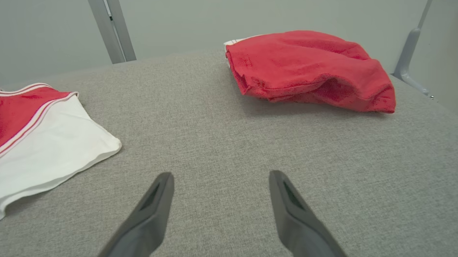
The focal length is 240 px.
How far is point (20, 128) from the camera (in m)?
0.25
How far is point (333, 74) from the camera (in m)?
0.21
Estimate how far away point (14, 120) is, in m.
0.26
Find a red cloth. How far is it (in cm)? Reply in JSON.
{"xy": [304, 67], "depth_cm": 23.0}
